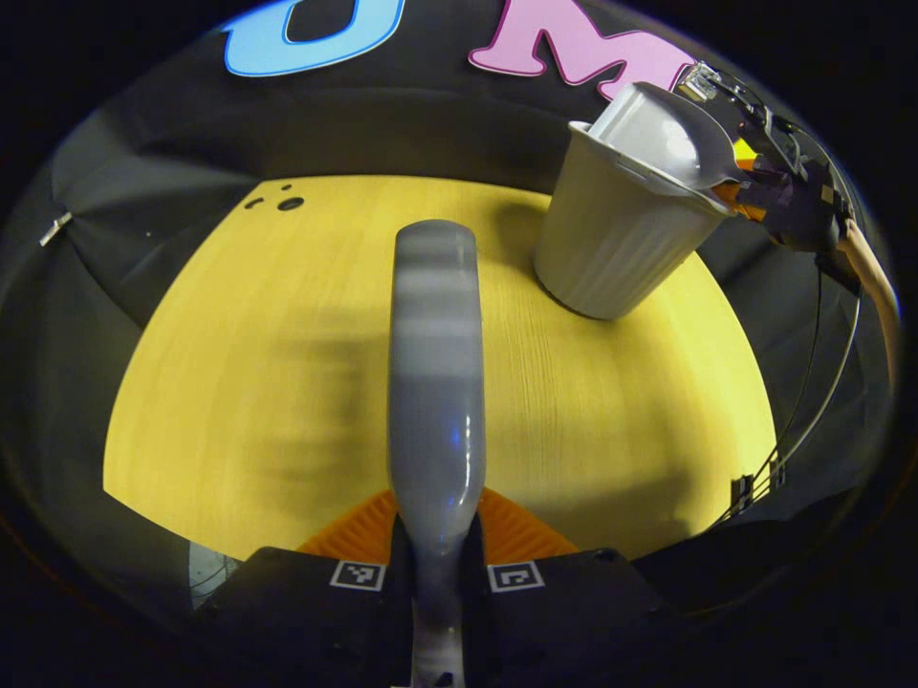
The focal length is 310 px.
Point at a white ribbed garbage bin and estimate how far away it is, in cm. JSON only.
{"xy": [613, 249], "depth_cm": 25.5}
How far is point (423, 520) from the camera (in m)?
0.096
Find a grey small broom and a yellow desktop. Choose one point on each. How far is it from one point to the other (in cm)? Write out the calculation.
Grey small broom: pixel (435, 363), depth ≈ 11.6 cm
Yellow desktop: pixel (259, 382), depth ≈ 28.1 cm
Offset in the image plane ≈ 19.1 cm
Depth offset = 28.1 - 11.6 = 16.5 cm
Distance = sqrt(offset in the image plane^2 + depth offset^2) = sqrt(19.1^2 + 16.5^2) = 25.2 cm
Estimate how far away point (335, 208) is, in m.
0.449
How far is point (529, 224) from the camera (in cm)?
45.9
